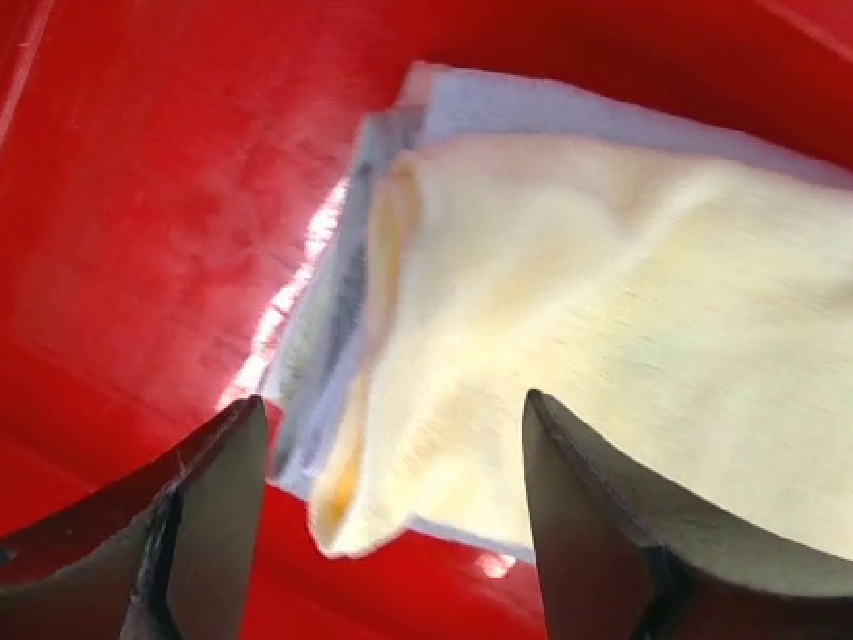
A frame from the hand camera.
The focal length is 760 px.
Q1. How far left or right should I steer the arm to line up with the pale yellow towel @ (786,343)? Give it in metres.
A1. 0.103 right

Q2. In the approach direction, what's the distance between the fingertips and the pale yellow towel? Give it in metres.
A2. 0.040

